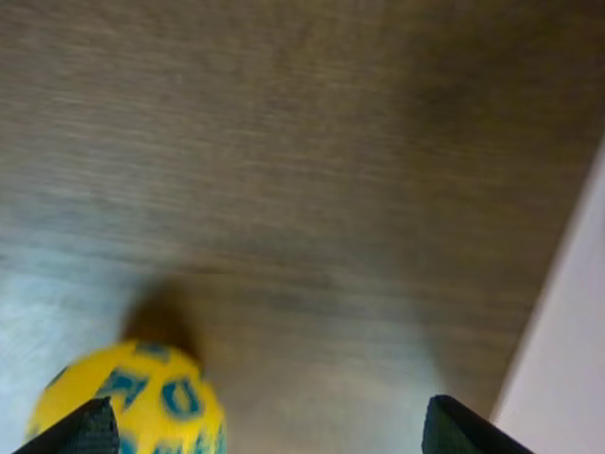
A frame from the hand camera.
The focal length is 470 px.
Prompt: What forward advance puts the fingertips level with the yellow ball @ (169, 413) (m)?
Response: 0.034 meters.

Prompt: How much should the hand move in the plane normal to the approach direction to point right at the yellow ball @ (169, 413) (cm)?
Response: Left: 3.1 centimeters, down: 3.1 centimeters.

